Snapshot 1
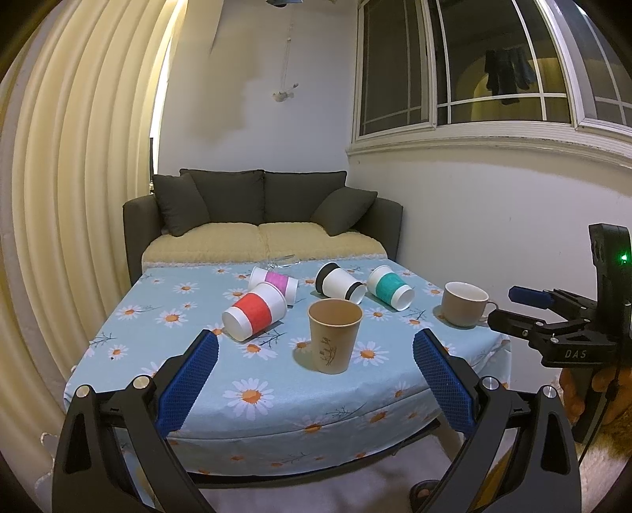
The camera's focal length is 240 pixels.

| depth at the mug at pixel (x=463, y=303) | 40 centimetres. |
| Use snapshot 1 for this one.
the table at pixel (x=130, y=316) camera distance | 37 centimetres. |
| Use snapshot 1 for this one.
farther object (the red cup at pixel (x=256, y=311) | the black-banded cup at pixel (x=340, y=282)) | The black-banded cup. |
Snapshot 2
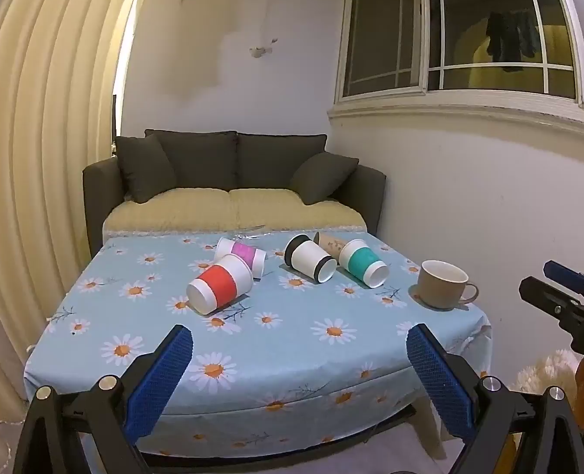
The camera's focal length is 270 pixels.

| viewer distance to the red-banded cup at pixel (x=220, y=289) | 39 centimetres. |
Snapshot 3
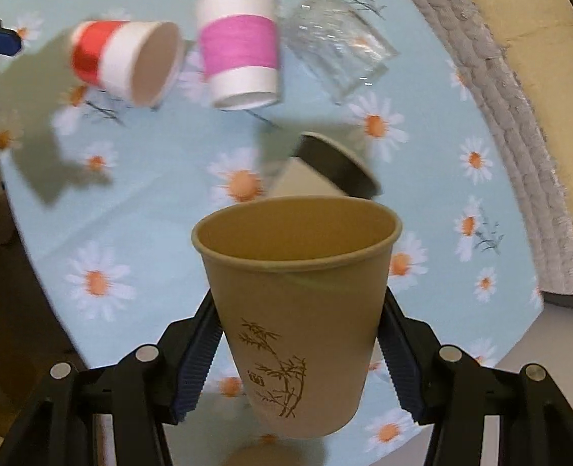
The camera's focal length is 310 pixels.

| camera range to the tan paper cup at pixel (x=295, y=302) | 8 centimetres. |
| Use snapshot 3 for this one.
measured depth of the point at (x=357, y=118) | 28 centimetres. |
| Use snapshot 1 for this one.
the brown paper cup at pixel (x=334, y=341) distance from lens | 29 centimetres. |
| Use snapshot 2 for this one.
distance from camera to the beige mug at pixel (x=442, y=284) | 43 centimetres. |
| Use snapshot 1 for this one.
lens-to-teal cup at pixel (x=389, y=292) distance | 49 centimetres. |
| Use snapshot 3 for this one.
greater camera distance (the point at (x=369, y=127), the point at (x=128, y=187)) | The point at (x=369, y=127). |
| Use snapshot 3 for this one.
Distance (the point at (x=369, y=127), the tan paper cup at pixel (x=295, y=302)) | 25 centimetres. |
